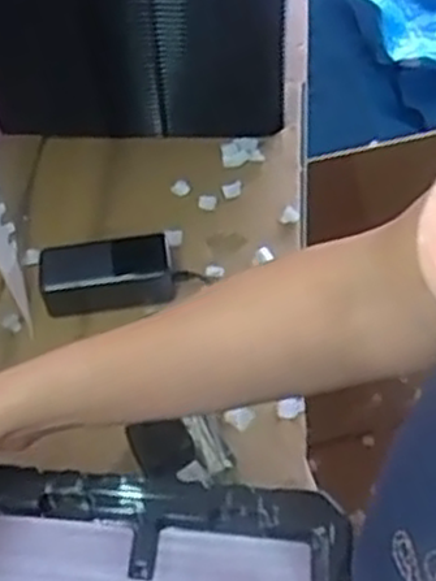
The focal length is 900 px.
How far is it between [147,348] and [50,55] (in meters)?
0.475

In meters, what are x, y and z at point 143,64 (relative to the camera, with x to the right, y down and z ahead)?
(-0.079, -0.241, 0.936)

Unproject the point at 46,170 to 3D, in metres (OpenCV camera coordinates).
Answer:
(-0.191, -0.132, 0.986)

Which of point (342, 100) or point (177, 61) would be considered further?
point (342, 100)

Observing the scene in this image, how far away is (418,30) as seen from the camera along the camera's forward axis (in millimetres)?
1706

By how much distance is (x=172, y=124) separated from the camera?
984 mm

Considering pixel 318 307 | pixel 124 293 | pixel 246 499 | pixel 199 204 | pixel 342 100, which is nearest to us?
pixel 318 307

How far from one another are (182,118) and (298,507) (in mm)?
535

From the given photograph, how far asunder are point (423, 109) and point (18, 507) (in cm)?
122.6

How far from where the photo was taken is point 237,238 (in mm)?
930

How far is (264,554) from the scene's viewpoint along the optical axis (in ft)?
1.824

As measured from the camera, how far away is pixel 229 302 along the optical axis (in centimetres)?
53.1

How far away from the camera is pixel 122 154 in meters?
1.000

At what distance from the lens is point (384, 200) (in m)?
1.325

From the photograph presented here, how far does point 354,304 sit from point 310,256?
0.038 m

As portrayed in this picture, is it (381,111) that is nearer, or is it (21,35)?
(21,35)

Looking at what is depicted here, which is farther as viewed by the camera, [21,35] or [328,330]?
[21,35]

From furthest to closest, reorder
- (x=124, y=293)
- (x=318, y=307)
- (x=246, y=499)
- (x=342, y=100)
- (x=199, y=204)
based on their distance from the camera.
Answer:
(x=342, y=100) → (x=199, y=204) → (x=124, y=293) → (x=246, y=499) → (x=318, y=307)

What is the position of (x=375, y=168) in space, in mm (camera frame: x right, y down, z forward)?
(229, -179, 1315)

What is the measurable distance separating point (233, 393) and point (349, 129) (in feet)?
3.650

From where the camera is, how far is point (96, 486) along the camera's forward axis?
57.9 centimetres

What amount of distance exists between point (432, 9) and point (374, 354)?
1401 millimetres

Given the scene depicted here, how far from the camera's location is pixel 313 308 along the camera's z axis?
0.515 meters
